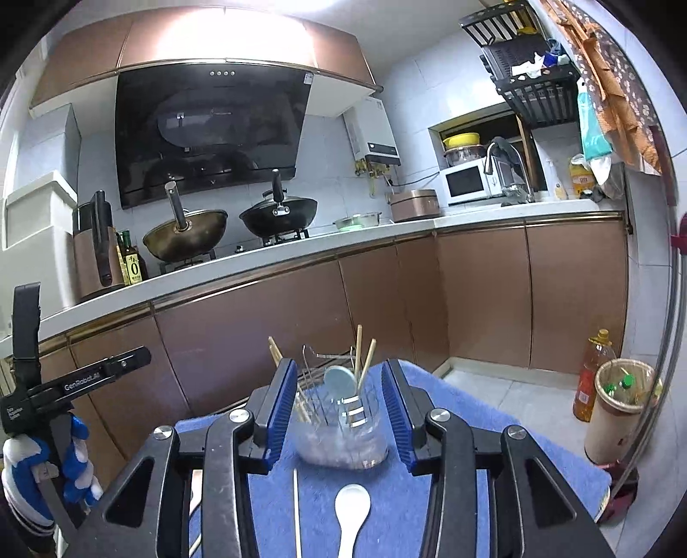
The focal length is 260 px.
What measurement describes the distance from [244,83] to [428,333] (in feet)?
4.512

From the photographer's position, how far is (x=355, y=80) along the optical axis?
105.9cm

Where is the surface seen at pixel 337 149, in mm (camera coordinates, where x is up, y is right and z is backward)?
(966, -13, -1512)

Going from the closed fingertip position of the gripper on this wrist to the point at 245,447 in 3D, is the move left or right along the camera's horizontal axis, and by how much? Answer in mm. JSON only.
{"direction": "left", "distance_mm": 32}

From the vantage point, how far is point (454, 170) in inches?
57.31

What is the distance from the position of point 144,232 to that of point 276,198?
2.114ft

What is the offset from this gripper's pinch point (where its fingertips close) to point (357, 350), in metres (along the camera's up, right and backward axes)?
(-0.032, 0.023, -0.214)

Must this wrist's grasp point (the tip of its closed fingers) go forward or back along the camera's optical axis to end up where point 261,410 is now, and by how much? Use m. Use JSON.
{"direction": "back", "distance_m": 0.043}

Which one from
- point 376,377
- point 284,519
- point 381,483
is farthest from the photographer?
point 376,377

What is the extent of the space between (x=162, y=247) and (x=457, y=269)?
1203mm

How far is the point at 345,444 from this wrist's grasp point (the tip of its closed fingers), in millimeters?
237

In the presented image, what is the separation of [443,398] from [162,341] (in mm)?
628

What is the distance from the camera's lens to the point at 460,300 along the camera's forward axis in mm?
1178

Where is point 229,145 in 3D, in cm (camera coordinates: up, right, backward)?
(64.2, -46.2, -90.0)

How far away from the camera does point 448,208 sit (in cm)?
160.0

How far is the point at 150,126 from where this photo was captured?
65.2 cm

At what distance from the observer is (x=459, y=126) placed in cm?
142.9

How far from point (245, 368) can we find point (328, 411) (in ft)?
1.320

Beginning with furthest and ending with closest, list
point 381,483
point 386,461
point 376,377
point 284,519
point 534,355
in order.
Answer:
point 534,355
point 376,377
point 386,461
point 381,483
point 284,519

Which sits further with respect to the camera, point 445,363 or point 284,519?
point 445,363

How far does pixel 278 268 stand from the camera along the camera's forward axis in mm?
710

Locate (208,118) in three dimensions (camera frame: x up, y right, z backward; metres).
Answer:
(0.691, -0.503, -0.741)

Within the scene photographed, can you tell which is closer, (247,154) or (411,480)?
(411,480)

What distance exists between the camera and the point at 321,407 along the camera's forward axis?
33.9 cm

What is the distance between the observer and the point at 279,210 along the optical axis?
89.5 cm

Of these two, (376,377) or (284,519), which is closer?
(284,519)

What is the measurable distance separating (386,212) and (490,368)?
4.022ft
